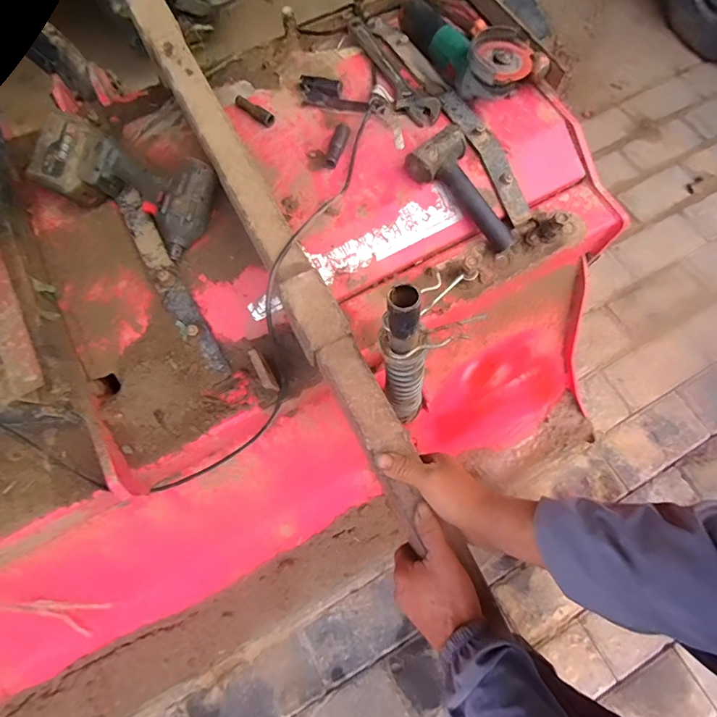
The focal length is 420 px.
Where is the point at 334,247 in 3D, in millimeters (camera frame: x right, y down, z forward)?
(-39, -178, 667)

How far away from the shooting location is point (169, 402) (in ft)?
2.01

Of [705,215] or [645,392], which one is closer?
[645,392]

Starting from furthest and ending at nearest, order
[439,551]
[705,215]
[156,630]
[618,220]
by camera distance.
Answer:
[705,215] > [156,630] > [618,220] > [439,551]

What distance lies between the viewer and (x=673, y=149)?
5.283 feet

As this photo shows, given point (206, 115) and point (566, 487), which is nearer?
point (206, 115)

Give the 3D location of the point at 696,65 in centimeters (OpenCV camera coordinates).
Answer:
(148.9, -129.1, 183.7)

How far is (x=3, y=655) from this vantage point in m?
0.79

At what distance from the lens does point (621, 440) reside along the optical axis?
1.18 m

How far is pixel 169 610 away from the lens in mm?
918

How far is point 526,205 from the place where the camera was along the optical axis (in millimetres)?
720

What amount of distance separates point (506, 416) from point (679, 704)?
0.76m

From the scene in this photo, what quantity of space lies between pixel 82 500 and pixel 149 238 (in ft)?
1.31

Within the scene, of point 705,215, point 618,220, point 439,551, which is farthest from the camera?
point 705,215

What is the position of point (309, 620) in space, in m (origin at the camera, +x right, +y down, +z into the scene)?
(-0.120, 0.641, 1.020)

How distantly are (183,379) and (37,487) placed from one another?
25.3 centimetres

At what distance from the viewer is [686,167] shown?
1.59 metres

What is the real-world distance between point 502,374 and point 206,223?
725 mm

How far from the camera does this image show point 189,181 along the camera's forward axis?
60.8cm

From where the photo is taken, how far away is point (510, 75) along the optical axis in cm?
66.3

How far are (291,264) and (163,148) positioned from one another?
402 mm

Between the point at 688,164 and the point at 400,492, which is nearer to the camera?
the point at 400,492

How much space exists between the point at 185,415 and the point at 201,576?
1.678 feet
